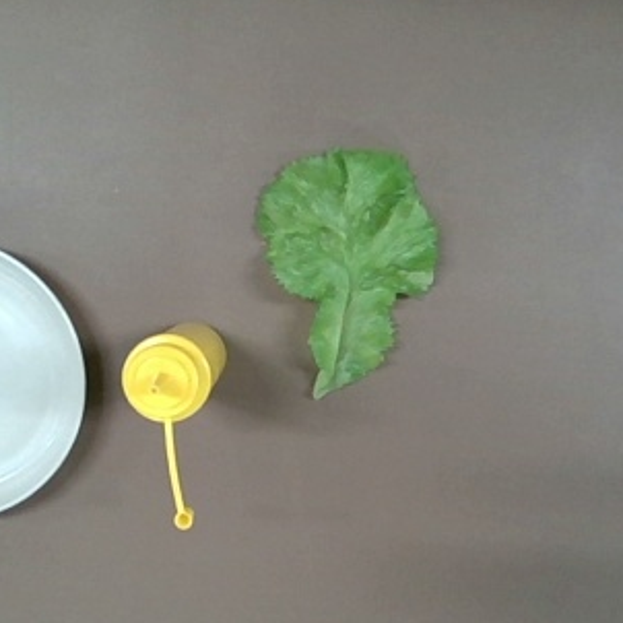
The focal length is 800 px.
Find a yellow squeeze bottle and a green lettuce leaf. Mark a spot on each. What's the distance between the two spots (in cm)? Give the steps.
Yellow squeeze bottle: pixel (174, 368), depth: about 41.2 cm
Green lettuce leaf: pixel (347, 227), depth: about 53.7 cm
Offset in the image plane: about 13.7 cm
Depth offset = 53.7 - 41.2 = 12.5 cm
Total distance = sqrt(offset in the image plane^2 + depth offset^2) = sqrt(13.7^2 + 12.5^2) = 18.5 cm
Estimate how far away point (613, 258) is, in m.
0.55
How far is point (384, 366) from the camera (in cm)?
56.1
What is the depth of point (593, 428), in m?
0.56
